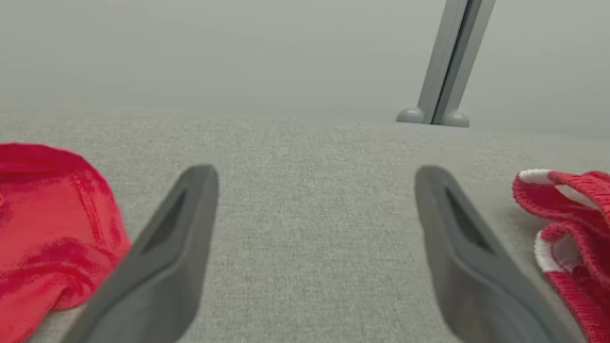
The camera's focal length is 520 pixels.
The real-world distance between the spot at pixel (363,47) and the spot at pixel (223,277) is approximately 19.7 inches.
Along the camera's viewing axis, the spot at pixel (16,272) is 8.9 inches out.
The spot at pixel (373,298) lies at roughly 10.1 inches from the camera.
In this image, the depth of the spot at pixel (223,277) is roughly 10.2 inches.
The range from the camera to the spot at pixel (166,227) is 3.6 inches.
